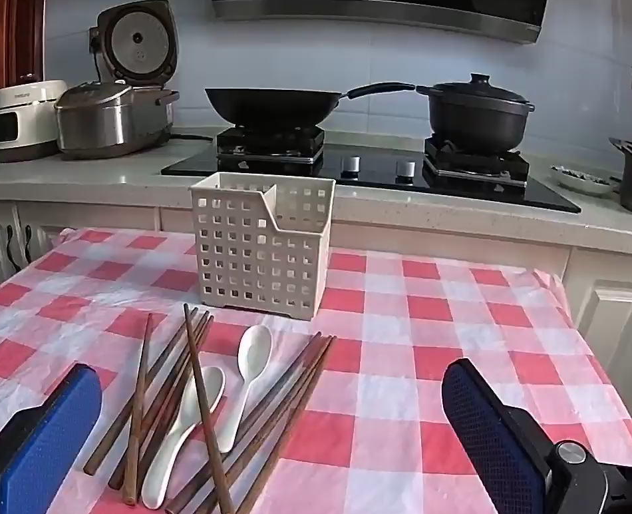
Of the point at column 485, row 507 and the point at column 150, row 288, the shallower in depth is the point at column 485, row 507.
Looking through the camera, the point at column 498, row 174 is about 31.4 inches away.
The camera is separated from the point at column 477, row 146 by 30.9 inches.
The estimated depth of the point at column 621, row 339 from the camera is 26.9 inches.
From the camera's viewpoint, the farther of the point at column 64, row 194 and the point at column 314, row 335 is the point at column 64, row 194.
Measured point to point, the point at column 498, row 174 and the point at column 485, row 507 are 27.9 inches apart.
